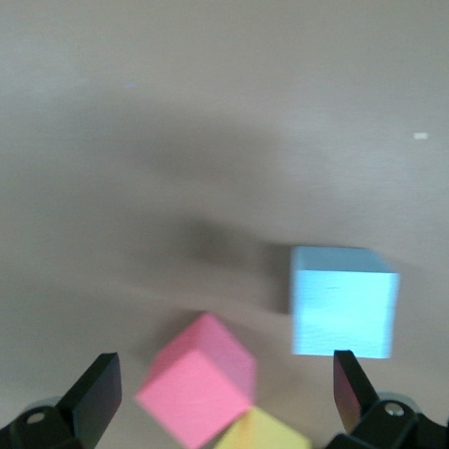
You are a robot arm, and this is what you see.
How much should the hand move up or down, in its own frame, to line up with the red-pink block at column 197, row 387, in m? down: 0.062 m
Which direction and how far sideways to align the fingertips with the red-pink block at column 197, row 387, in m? left: 0.025 m
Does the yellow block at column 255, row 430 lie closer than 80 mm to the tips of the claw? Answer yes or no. no
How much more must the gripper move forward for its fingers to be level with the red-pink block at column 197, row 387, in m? 0.079 m
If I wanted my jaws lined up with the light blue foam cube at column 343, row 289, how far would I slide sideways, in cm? right: 7.0 cm
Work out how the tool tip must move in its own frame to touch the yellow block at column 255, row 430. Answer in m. right: 0.016 m, down: 0.126 m, forward: 0.123 m
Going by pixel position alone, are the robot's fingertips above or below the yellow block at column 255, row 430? above
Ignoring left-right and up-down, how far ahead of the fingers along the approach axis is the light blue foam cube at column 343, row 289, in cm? 6.5 cm
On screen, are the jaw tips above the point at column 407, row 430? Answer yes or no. yes
